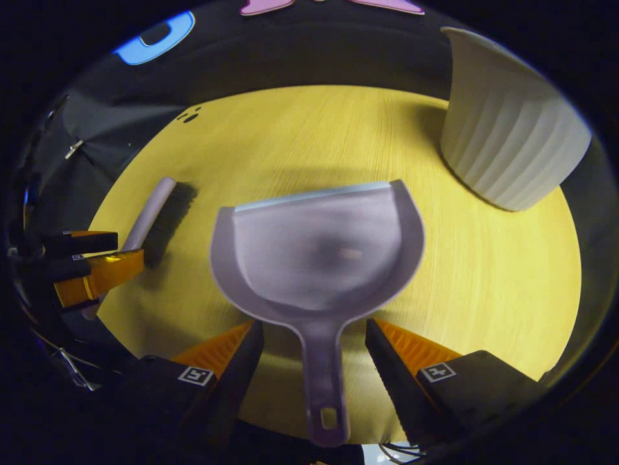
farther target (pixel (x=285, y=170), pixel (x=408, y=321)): Pixel (x=285, y=170)
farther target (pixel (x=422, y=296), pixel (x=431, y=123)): Pixel (x=431, y=123)
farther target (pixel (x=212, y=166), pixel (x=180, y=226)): Pixel (x=212, y=166)
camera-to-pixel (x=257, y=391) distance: 5.1 inches
